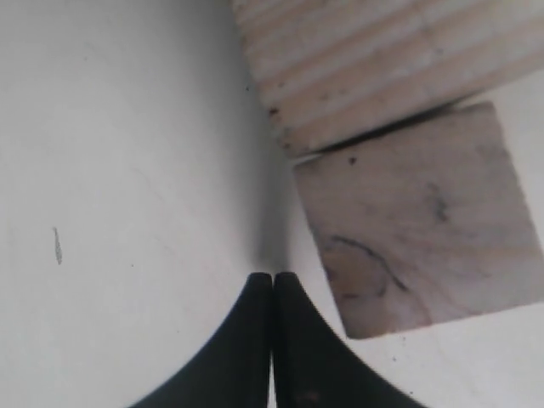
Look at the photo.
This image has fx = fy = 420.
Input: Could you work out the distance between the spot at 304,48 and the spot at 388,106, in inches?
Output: The distance is about 0.7 in.
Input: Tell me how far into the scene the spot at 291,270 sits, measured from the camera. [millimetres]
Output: I'd estimate 131 mm.
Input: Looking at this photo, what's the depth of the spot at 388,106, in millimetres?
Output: It's 70 mm away.
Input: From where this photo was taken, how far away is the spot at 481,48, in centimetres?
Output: 6.5 cm.
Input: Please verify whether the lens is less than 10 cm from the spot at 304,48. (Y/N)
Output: Y
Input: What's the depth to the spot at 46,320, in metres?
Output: It's roughly 0.162 m from the lens.
